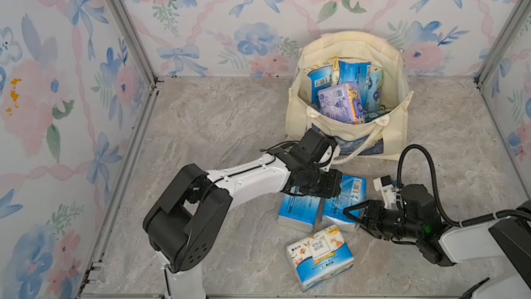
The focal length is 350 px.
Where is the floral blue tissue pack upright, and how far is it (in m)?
(374, 76), 0.966 m
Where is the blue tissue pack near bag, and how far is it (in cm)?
(320, 78), 95.4 cm
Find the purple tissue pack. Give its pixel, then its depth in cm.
(346, 102), 85.2 cm
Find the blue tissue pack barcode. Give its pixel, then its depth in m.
(348, 72), 0.904 m
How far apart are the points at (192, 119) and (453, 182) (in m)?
0.816
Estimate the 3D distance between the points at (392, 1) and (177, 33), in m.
0.690
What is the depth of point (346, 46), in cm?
100.4
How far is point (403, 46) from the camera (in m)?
1.172
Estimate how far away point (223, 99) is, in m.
1.179
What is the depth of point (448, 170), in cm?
100.9
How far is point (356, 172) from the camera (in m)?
1.001
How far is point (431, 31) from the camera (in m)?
1.126
